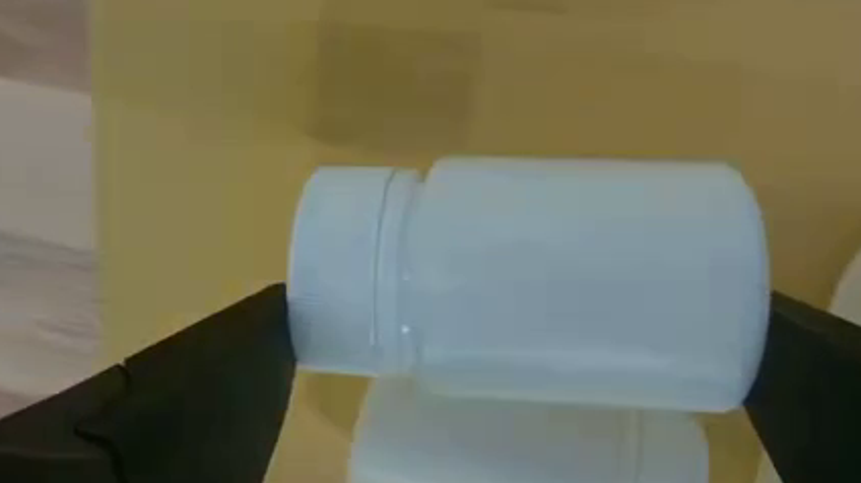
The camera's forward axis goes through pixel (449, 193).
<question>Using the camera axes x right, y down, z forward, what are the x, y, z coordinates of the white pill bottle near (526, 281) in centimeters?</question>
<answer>(1.0, 1.2, 9.1)</answer>
